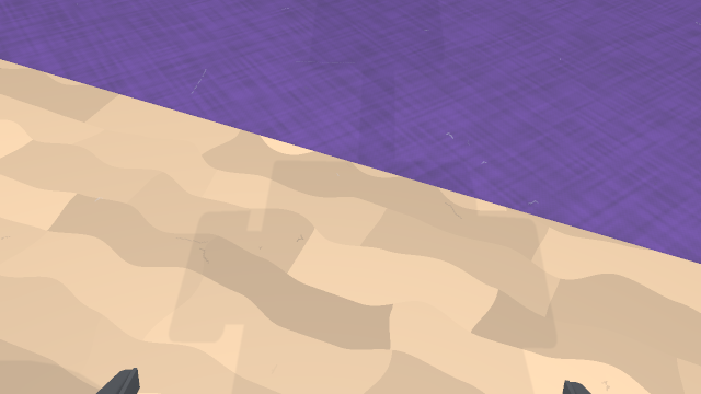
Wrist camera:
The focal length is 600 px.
Give me the depth of the spot at (394, 174). Roughly is fine. Spell it out. Twenty-six centimetres.
Which has the larger depth value, the spot at (516, 267) or the spot at (181, 102)? The spot at (181, 102).
distance from camera to the spot at (161, 4)? Roughly is fine. Spell it out. Thirty-six centimetres.
Tell me the distance between the spot at (617, 123) and the spot at (595, 161). Roughly is fine. Spell it out. Three centimetres.
Can you tell me whether the spot at (67, 314) or the spot at (595, 161) is closer to the camera? The spot at (67, 314).
Checking: how far is the spot at (617, 123) from my camera right now? Roughly is fine. Spell it out. Twenty-nine centimetres.
Tell me the distance between the spot at (516, 267) and the spot at (161, 4). Roughly is fine. Spell it out. Twenty-seven centimetres.
